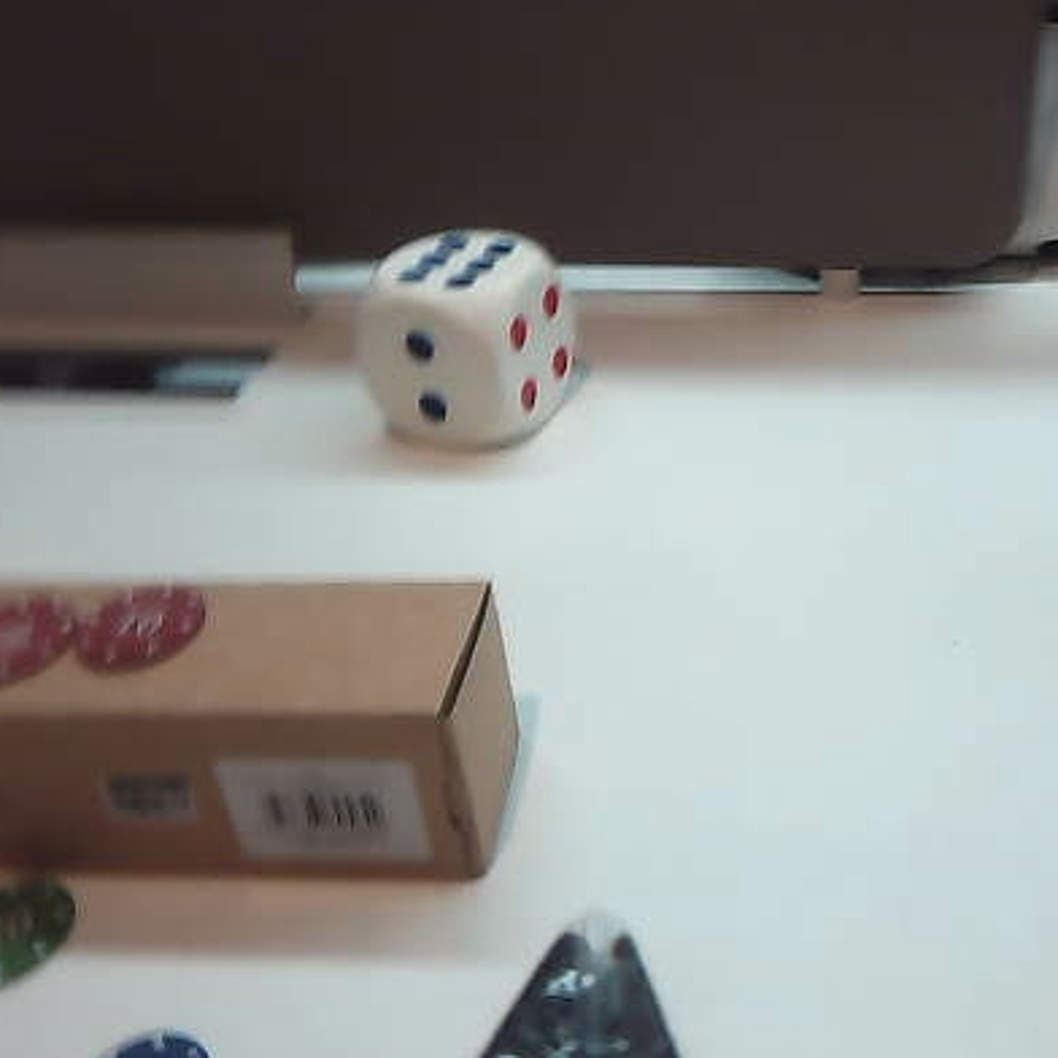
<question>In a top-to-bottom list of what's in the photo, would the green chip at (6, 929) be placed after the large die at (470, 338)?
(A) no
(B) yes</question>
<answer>(B)</answer>
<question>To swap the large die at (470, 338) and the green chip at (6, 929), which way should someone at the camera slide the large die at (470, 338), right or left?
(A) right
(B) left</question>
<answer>(B)</answer>
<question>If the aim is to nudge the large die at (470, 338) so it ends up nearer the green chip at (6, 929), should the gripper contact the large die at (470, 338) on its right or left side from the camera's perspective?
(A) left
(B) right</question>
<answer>(B)</answer>
